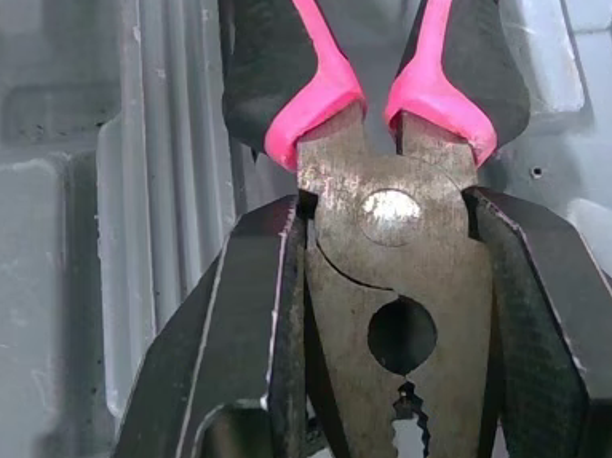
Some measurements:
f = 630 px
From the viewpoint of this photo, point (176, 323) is 2.7in away.
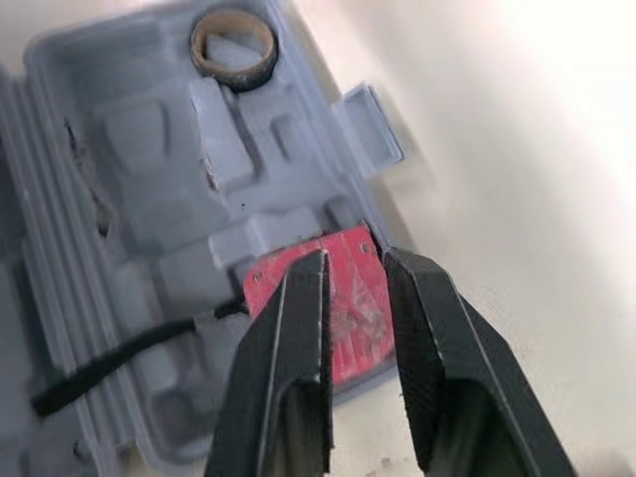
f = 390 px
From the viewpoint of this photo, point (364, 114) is 7.3in away.
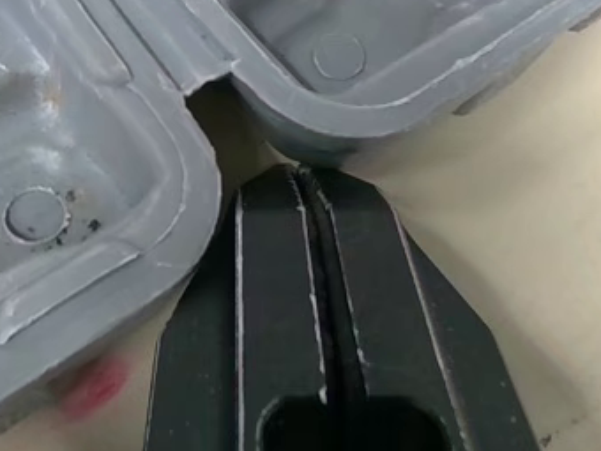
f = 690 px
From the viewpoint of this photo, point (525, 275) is 4.0in away.
